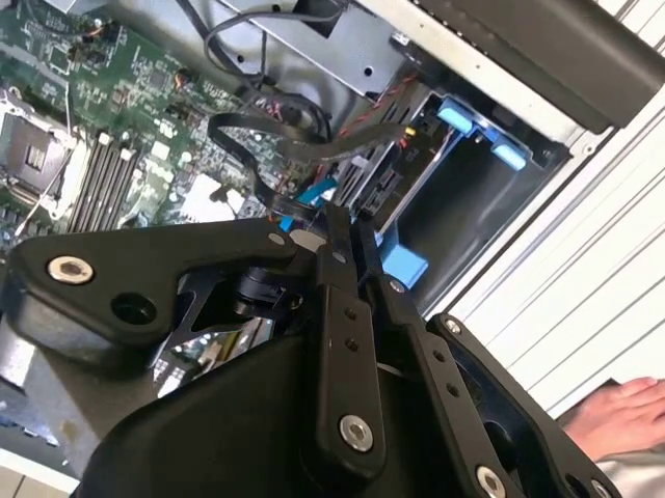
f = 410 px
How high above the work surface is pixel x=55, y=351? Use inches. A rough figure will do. 12
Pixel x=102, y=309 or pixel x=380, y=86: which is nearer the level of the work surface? pixel x=380, y=86
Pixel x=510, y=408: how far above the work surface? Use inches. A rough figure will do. 11
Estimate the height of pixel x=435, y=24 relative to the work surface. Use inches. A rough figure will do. 6
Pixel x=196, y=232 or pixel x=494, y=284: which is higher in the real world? pixel x=196, y=232
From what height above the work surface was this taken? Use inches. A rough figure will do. 14
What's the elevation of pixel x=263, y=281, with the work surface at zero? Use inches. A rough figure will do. 10
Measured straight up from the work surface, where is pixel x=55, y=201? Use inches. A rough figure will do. 0
